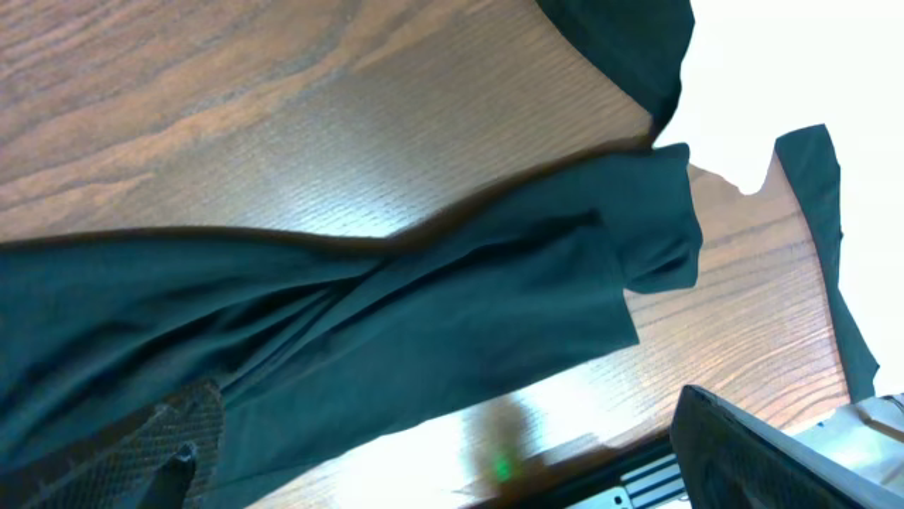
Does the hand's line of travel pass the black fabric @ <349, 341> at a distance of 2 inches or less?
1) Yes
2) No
2)

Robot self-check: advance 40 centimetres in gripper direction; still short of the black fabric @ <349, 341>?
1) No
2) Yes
1)

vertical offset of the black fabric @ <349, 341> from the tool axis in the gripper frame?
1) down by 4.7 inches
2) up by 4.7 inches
1)

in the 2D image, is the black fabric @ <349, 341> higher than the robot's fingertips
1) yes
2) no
1)

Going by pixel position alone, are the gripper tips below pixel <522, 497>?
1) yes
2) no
2)

